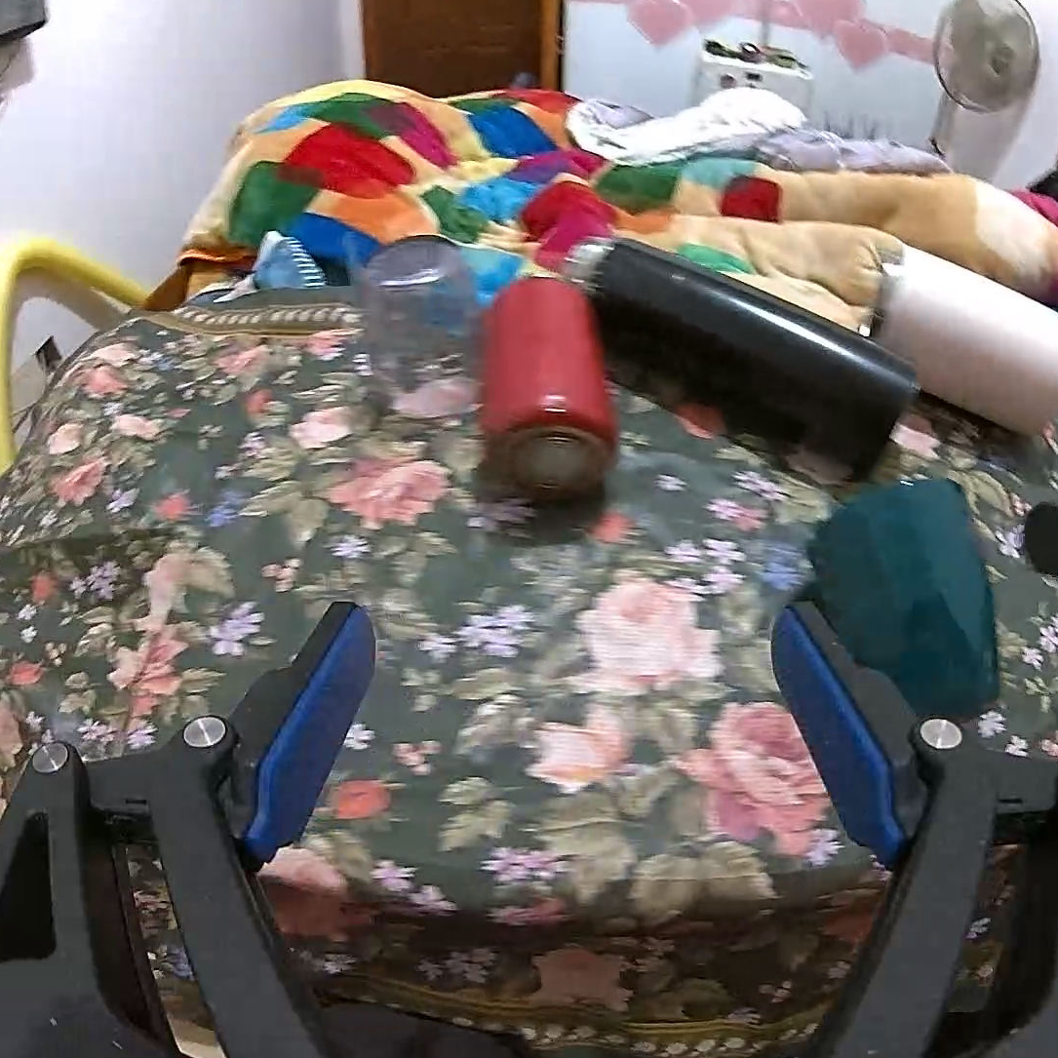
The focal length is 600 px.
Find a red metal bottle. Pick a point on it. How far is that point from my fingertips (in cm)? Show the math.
Where the fingertips would meet: pixel (571, 609), depth ≈ 13.1 cm
Red metal bottle: pixel (548, 416), depth ≈ 24.6 cm
Ahead = object depth − fingertip depth = 24.6 − 13.1 = 11.5 cm
Right of the fingertips ≈ -1.0 cm
Down from the fingertips ≈ -5.0 cm
Straight-line distance = √(ahead² + right² + down²) = √(11.5² + (-1.0)² + (-5.0)²) = 12.6 cm
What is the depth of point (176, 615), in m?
0.229
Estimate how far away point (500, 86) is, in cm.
235.7
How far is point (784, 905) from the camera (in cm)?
16.0
